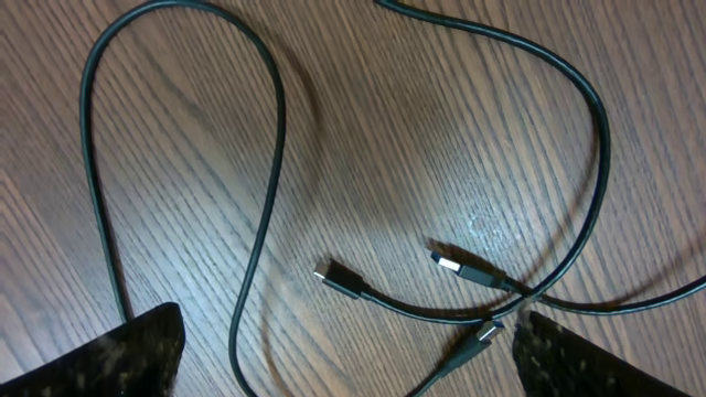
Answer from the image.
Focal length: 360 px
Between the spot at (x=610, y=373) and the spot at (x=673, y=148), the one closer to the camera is the spot at (x=610, y=373).
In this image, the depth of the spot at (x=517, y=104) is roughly 184 millimeters.
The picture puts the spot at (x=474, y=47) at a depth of 179 millimeters.
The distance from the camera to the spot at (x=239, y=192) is 201 millimeters.
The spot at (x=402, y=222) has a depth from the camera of 200 millimeters.
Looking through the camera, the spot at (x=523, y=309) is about 206 millimeters away.
